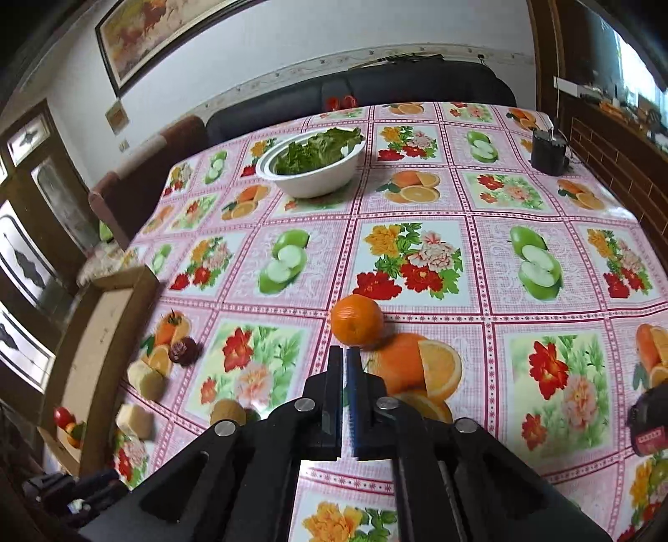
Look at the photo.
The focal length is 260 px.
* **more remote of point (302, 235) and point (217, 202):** point (217, 202)
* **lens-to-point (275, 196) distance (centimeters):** 35.5
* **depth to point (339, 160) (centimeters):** 29.7
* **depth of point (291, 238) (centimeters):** 28.0
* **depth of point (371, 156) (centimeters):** 35.9
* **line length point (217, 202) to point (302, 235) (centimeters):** 22.8
